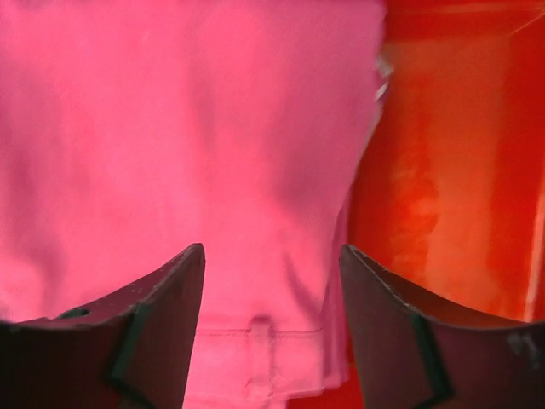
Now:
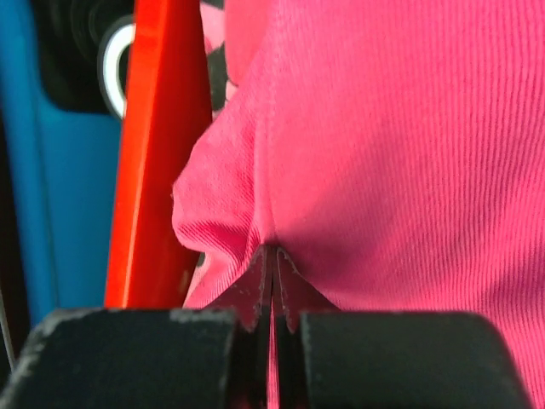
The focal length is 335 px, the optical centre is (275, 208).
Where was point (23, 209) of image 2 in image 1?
out of view
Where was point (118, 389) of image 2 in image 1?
on the gripper
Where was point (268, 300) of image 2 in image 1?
on the gripper
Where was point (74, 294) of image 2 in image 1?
out of view
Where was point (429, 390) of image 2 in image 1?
on the gripper
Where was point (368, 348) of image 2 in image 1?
on the gripper
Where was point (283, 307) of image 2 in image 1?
on the gripper
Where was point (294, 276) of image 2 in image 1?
on the gripper
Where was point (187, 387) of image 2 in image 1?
on the gripper
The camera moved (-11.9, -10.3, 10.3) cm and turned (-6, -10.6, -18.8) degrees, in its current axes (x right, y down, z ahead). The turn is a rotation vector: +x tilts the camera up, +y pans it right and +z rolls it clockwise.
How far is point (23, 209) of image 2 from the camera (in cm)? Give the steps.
In image 1: out of view, so can't triangulate
Depth by eye ≈ 14.4 cm
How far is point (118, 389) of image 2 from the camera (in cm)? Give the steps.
In image 1: it moves with the camera, so can't triangulate
Depth by eye ≈ 3.0 cm
